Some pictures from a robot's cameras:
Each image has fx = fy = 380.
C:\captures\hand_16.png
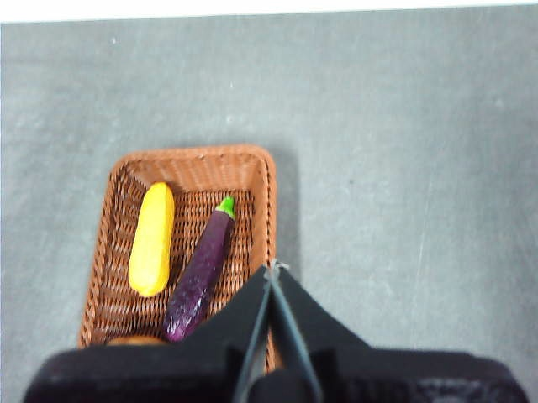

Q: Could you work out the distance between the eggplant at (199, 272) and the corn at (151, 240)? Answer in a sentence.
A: In the real scene, the eggplant at (199, 272) and the corn at (151, 240) are separated by 65 mm, point to point.
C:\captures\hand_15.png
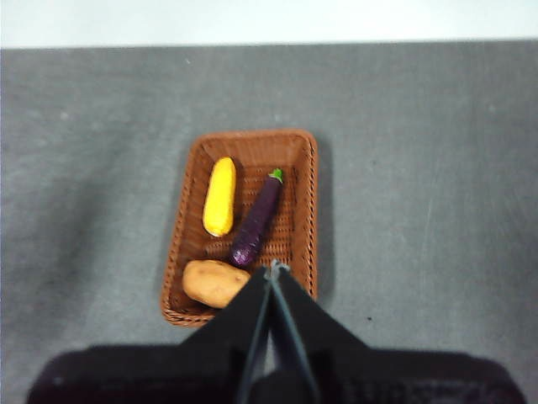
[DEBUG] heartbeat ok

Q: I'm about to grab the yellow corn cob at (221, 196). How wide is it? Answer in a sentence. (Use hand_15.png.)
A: Measured across, the yellow corn cob at (221, 196) comes to 42 mm.
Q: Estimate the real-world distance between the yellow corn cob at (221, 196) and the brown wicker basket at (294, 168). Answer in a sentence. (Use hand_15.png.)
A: distance from the yellow corn cob at (221, 196) to the brown wicker basket at (294, 168) is roughly 130 mm
